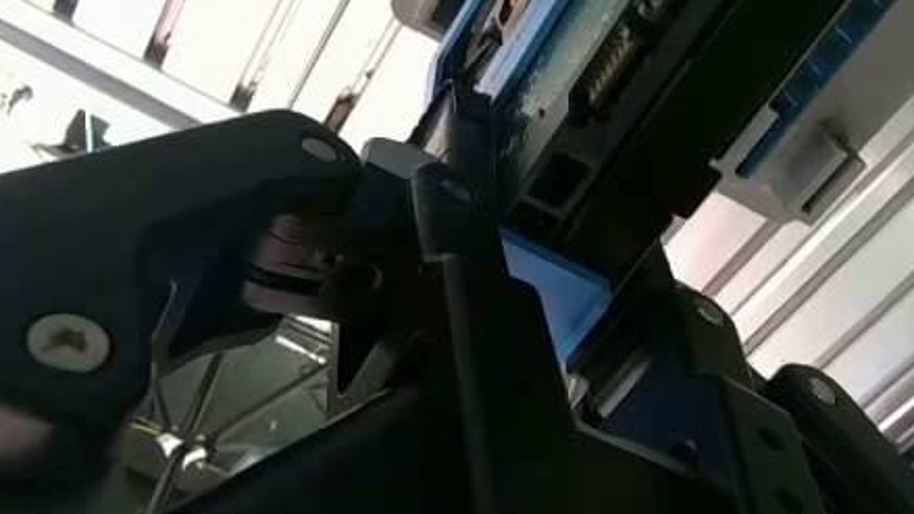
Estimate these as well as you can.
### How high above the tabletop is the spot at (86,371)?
Roughly 28.6 cm

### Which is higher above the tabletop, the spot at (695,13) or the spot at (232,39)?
The spot at (695,13)

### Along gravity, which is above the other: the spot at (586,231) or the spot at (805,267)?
The spot at (586,231)

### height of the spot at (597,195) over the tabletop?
Roughly 22.4 cm

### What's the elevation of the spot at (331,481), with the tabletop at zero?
Roughly 28.6 cm

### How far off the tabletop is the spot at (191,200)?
Roughly 25.8 cm

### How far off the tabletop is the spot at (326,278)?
Roughly 24.6 cm

